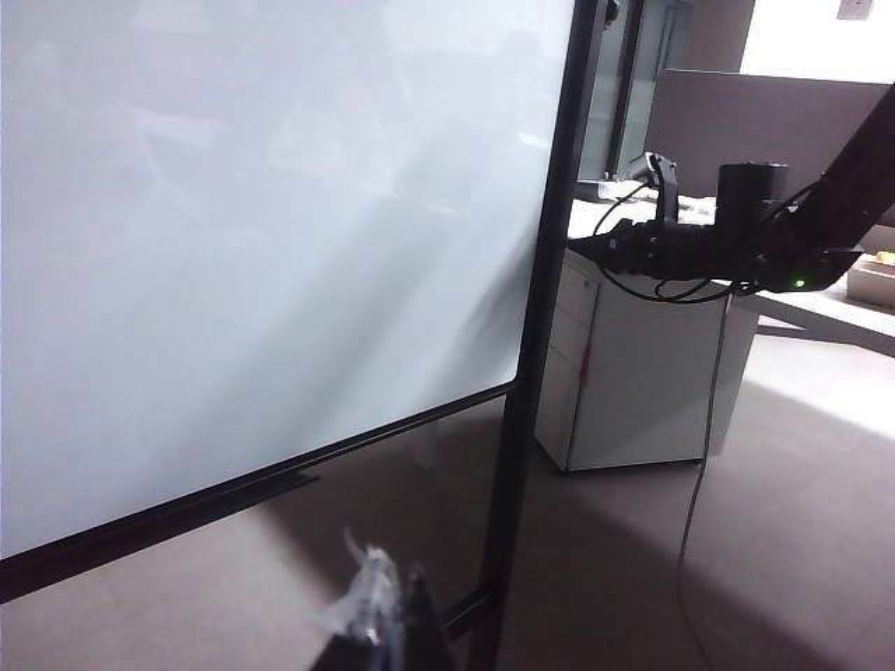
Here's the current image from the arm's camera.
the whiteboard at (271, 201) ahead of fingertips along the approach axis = 16 inches.
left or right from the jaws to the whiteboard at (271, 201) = Left.
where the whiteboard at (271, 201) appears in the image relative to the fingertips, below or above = Above.
